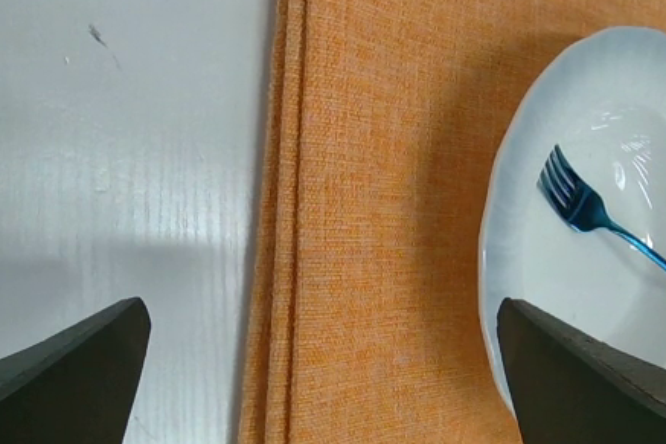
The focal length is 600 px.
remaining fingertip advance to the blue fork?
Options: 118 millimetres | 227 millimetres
118 millimetres
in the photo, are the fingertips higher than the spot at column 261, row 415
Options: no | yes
yes
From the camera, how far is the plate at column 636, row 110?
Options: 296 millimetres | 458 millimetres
296 millimetres
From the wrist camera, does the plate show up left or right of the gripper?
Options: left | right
right
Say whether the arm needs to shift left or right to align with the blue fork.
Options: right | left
right
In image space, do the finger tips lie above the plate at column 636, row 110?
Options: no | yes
no
